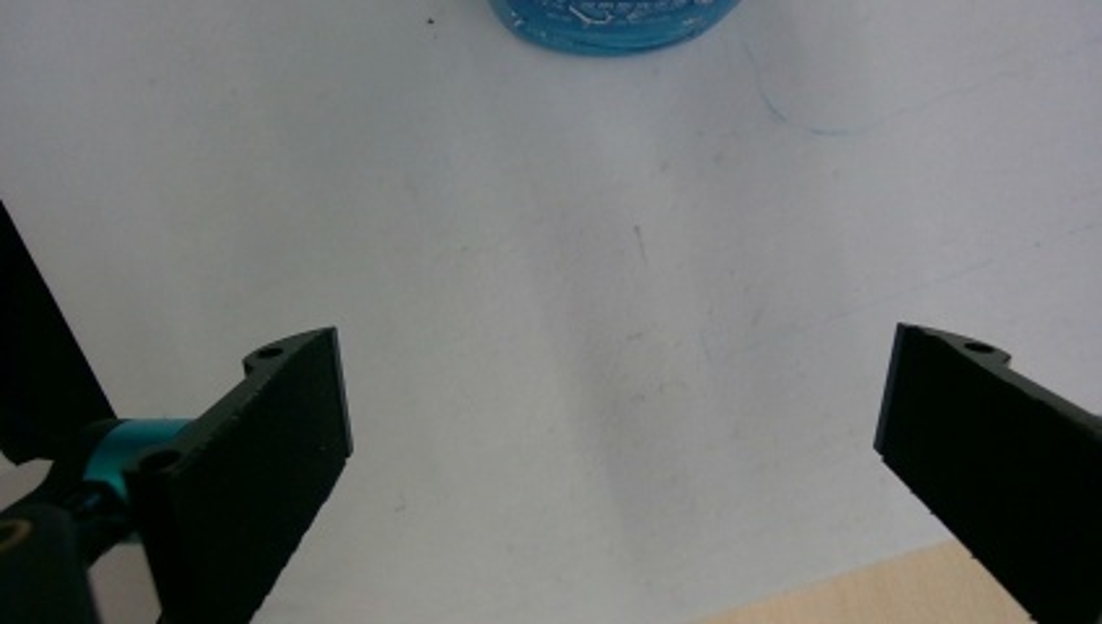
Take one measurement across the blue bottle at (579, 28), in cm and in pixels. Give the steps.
Actual size ~ 7.6 cm
Edge pixels: (510, 28), (708, 28)
Size in pixels = 708 - 510 = 198 px
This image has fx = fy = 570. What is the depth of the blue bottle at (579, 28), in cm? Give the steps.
Depth = focal length * actual size / size in pixels = 570 * 7.6 / 198 = 21.9 cm
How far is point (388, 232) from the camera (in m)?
0.230
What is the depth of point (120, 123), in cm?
22.1
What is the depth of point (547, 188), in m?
0.228
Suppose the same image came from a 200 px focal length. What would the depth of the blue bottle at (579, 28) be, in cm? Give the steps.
Depth = focal length * actual size / size in pixels = 200 * 7.6 / 198 = 7.7 cm
